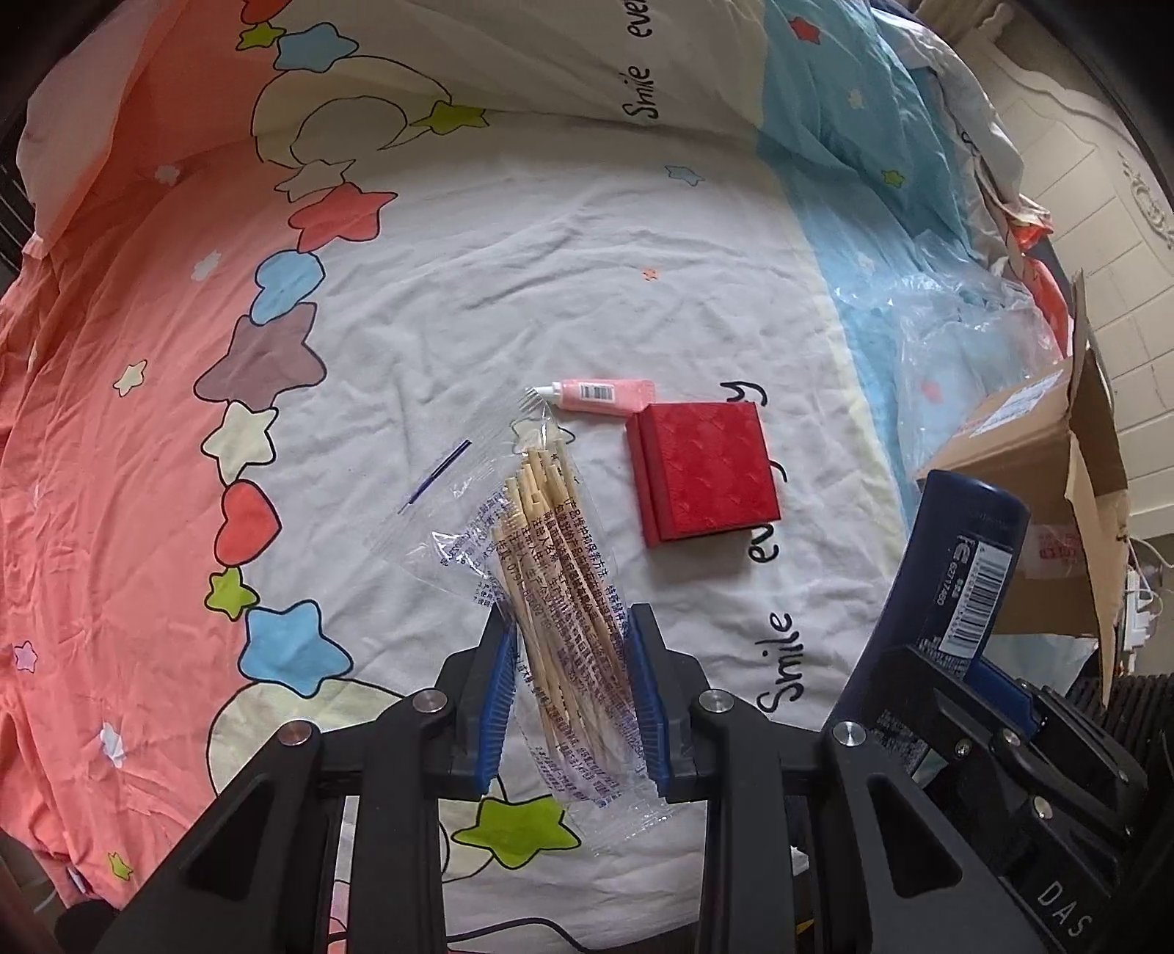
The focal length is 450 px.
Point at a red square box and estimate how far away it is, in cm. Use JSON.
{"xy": [705, 474], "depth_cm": 21.8}
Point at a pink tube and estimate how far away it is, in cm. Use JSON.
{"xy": [599, 397], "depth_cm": 24.3}
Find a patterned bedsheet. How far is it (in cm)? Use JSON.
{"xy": [441, 294], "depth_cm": 25.0}
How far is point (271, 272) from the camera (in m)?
0.235
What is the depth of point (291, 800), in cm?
4.9
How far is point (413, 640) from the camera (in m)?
0.212
